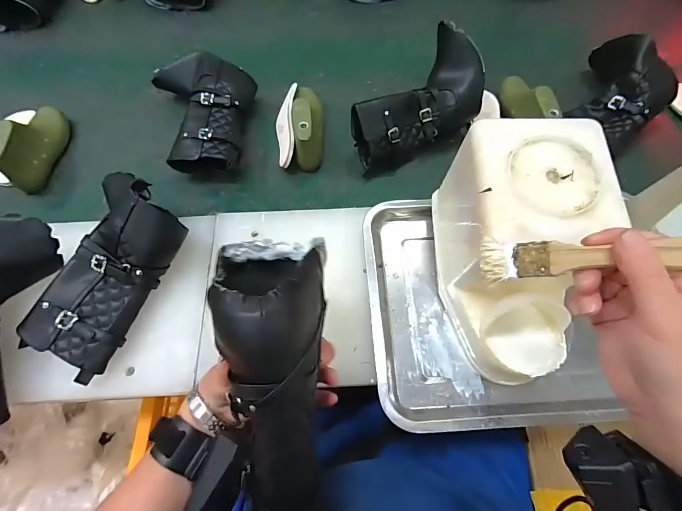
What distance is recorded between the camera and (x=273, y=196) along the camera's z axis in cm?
59.1

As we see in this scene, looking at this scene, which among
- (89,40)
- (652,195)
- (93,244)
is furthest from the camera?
(89,40)

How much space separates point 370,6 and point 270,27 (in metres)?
0.231

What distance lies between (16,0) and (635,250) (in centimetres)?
116.5

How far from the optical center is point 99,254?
43.2 cm

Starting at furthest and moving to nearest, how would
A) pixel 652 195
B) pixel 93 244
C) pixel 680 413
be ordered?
pixel 93 244, pixel 652 195, pixel 680 413

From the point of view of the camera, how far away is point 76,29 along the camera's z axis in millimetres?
811

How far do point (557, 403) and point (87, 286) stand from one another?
57.1 cm

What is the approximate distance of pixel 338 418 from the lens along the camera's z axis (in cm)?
46.0

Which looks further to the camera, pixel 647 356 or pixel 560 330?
pixel 560 330

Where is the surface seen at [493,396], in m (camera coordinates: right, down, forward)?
(0.175, 0.162, 0.406)

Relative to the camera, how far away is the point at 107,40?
783 millimetres

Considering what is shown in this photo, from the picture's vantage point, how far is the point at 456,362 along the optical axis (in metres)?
0.420

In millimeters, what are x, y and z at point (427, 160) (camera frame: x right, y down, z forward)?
(150, -164, 610)

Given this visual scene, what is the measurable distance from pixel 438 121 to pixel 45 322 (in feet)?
2.005

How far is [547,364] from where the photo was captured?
0.370m

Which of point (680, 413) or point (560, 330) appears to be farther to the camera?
point (560, 330)

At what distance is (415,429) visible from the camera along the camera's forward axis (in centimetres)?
37.2

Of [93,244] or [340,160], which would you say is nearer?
[93,244]

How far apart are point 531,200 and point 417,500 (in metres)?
0.315

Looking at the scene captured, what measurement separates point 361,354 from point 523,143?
28.7 cm

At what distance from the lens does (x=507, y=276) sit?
0.752 ft

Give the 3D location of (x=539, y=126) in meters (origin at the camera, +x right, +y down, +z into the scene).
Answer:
(0.196, -0.128, 0.350)
